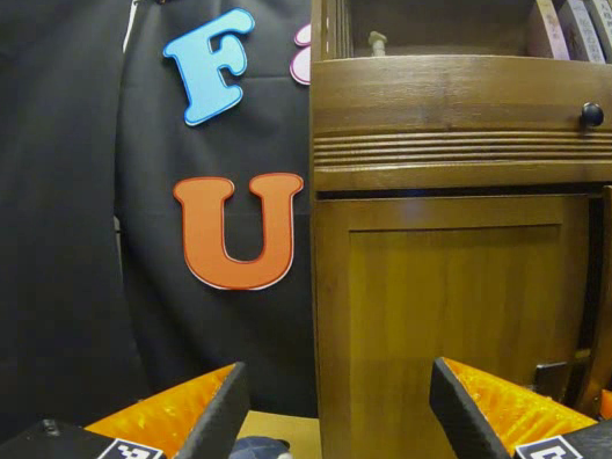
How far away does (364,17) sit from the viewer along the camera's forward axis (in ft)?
2.11

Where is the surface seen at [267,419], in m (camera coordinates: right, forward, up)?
(-0.105, 0.782, -0.516)

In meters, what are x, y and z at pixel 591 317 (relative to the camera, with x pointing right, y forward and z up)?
(0.262, 0.263, -0.101)

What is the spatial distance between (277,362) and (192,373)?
0.24 metres

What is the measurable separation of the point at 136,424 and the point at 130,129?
860 mm

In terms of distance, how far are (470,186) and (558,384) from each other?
0.24 meters

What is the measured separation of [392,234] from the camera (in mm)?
299

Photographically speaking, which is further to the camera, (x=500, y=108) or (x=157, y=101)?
(x=157, y=101)

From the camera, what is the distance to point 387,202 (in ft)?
0.98

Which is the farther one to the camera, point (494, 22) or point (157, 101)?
point (157, 101)

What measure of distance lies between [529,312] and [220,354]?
0.73 metres

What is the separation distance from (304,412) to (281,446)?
40.7cm

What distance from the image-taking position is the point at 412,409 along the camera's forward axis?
0.31 metres

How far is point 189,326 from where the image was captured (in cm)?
83.7

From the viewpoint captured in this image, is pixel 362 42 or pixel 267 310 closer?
pixel 362 42

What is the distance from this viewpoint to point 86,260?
69.9cm

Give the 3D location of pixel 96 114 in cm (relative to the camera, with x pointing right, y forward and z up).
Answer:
(-48.1, 70.4, 28.0)

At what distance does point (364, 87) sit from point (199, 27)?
2.532ft

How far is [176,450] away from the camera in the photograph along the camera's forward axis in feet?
0.28

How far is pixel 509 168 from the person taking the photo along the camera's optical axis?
27.3 cm

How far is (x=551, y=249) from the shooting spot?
268 millimetres

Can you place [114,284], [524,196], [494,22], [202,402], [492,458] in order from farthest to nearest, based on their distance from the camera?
1. [114,284]
2. [494,22]
3. [524,196]
4. [202,402]
5. [492,458]

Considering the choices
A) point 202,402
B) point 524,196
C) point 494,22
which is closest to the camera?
point 202,402
